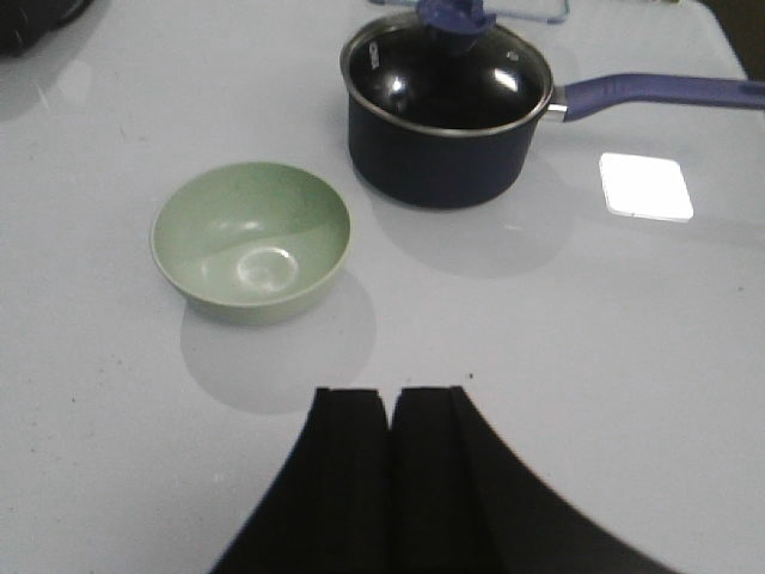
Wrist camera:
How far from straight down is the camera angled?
~37 degrees
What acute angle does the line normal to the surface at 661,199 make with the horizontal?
~90 degrees
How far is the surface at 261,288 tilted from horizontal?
~2 degrees
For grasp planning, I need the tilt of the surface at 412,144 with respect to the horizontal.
~84 degrees
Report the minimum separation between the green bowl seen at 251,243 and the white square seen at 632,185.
~24 cm
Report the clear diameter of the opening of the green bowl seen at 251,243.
~13 cm
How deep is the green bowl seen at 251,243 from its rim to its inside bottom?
~5 cm
